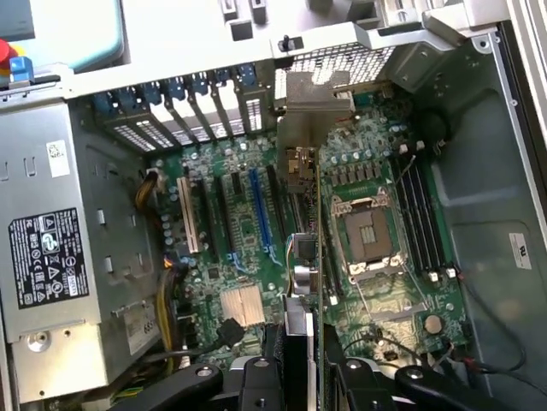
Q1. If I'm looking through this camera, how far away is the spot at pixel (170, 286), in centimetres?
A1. 30.6 cm

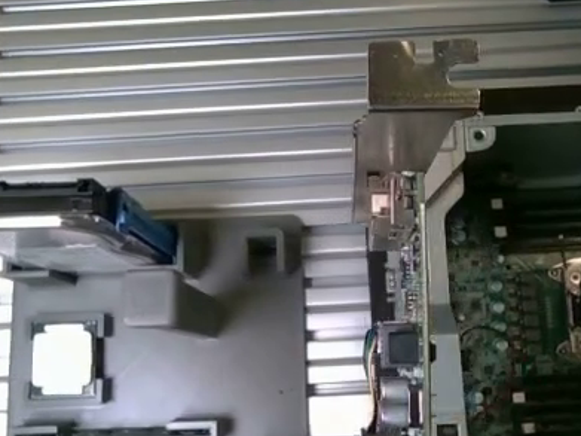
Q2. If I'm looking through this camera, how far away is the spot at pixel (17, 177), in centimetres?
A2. 48.8 cm

